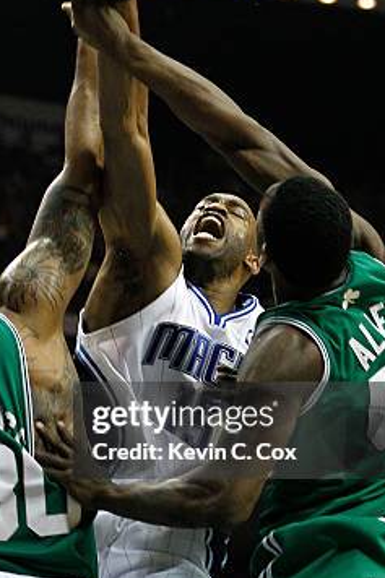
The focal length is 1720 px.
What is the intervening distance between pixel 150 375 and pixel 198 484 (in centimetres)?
93

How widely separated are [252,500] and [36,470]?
1.74ft

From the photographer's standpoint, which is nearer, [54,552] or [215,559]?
[54,552]

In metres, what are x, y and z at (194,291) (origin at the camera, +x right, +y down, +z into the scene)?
(0.00, 0.01, 5.14)

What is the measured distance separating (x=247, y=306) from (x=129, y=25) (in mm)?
1129

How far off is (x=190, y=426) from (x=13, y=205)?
42.4 feet

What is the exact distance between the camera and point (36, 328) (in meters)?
4.36

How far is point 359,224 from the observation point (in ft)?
14.9

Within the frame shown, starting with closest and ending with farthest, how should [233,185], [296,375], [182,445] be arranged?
[296,375]
[182,445]
[233,185]

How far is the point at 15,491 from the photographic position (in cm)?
403

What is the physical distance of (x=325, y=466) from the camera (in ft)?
13.3

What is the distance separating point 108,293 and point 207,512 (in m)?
1.08

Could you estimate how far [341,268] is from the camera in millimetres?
4100

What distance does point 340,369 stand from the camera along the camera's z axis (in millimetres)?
4011

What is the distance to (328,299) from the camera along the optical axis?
409 centimetres

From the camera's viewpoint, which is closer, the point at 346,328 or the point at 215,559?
the point at 346,328

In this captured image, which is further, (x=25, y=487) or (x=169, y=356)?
(x=169, y=356)

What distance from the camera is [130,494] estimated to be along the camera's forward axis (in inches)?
158

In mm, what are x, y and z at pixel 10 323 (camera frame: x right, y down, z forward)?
(-453, 87, 4273)

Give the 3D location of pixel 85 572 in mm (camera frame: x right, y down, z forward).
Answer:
(-259, 684, 4149)

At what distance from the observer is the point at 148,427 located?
15.5 feet

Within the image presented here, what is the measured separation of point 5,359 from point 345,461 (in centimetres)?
85

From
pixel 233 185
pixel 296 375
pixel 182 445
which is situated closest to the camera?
pixel 296 375
